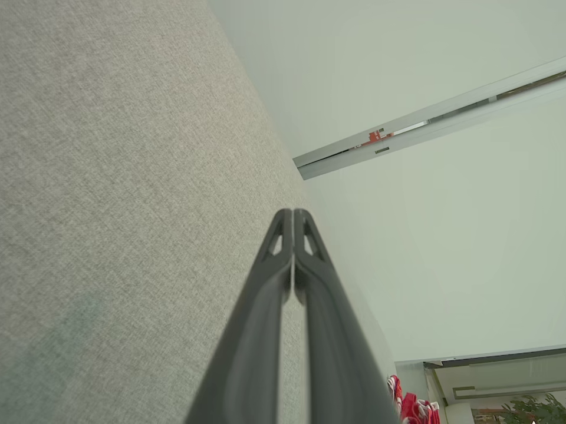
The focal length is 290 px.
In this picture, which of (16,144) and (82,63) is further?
(82,63)

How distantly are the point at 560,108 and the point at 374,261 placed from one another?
23.49 inches

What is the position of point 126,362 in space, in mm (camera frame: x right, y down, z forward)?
(-80, 78, 148)

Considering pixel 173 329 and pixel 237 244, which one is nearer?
pixel 173 329

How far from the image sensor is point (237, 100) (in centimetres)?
32.5

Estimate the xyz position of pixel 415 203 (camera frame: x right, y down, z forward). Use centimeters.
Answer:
(36.4, -2.5, 78.9)

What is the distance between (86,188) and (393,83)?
2.146 feet

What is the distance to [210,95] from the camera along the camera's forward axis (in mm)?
275

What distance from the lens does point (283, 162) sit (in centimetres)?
39.8

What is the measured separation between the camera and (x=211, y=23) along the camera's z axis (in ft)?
1.082

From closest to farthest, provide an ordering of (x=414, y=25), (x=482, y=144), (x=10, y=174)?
(x=10, y=174) < (x=414, y=25) < (x=482, y=144)

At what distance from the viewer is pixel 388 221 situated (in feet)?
2.750

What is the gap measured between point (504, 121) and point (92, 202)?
0.797m

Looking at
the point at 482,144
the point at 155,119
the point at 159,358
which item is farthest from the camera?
the point at 482,144

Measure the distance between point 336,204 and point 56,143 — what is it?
2.456 feet

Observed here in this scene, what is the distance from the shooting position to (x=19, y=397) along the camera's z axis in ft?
0.362

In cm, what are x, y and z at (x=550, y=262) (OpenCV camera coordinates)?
(77.5, 14.7, 81.2)

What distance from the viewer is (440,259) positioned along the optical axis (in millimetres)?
881

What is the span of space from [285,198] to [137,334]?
0.784 feet

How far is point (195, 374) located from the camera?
0.593ft

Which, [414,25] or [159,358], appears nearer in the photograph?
[159,358]

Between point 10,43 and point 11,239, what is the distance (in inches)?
3.85

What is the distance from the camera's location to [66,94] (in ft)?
0.495
